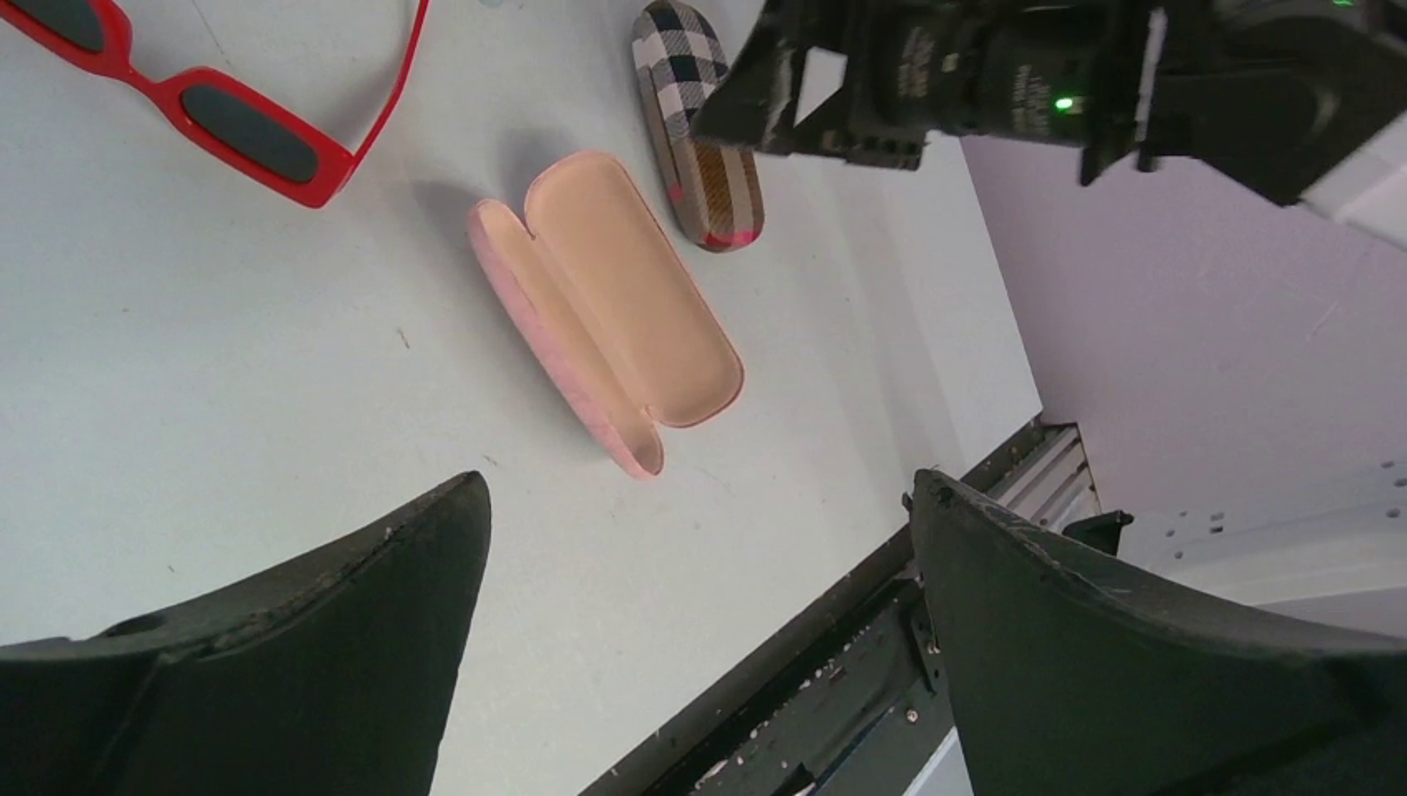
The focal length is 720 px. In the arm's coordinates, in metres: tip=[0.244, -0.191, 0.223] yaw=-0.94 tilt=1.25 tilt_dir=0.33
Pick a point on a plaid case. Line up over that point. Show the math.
Plaid case: pixel (681, 65)
Spot straight below the gripper: (379, 538)
Offset right in the image ≈ 0.133 m
Offset up in the image ≈ 0.286 m
Image right, in the arm's axes = (cos(yaw), sin(yaw)) = (cos(-0.94), sin(-0.94)) = (0.590, -0.808)
Image up, in the arm's axes = (-sin(yaw), cos(yaw)) = (0.808, 0.590)
Move = offset right * image right + offset up * image up = 0.133 * (0.590, -0.808) + 0.286 * (0.808, 0.590) = (0.310, 0.061) m
Target = tip + move = (0.244, -0.191) + (0.310, 0.061) = (0.554, -0.130) m
Distance to move = sqrt(0.310^2 + 0.061^2) = 0.316 m
Lined up before moving (within 0.02 m)? 0.316 >= 0.02, so no
